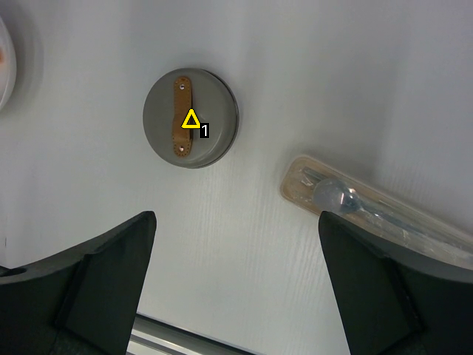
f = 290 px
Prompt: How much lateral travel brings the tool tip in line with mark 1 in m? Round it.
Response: 0.05 m left.

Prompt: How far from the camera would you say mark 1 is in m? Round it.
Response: Estimated at 0.30 m.

